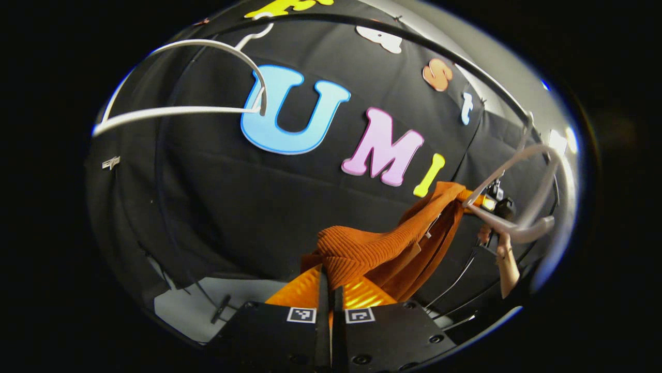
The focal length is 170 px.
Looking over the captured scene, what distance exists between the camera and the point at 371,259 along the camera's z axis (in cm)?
11.0

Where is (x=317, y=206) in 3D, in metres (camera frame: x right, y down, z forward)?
(-0.052, 0.077, 0.646)

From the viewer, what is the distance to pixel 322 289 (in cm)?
8.8

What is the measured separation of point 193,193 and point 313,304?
59.5cm

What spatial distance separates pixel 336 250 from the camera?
0.117 m

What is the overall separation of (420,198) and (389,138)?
526mm

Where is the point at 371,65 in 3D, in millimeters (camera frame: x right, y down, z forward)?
(146, -508, 427)

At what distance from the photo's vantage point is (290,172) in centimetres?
52.7

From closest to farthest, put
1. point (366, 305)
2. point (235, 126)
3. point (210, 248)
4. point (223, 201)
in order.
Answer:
point (366, 305) < point (235, 126) < point (223, 201) < point (210, 248)

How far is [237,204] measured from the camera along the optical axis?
1.692ft

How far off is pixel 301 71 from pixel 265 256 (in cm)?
89.2

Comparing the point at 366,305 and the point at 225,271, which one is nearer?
the point at 366,305

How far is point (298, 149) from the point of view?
493 millimetres

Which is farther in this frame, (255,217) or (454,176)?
(454,176)

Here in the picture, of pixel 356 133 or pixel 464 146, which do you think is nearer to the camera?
pixel 356 133

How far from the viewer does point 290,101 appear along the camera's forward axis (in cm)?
41.3

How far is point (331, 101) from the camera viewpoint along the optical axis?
45.2 cm

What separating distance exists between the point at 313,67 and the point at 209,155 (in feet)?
1.459

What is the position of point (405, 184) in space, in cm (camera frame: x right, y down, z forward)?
(37.8, -2.5, 77.7)

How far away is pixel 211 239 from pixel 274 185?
435 mm

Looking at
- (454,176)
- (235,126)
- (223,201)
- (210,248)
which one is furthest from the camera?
(454,176)

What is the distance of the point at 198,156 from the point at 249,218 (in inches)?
12.38

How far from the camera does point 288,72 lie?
35.6cm
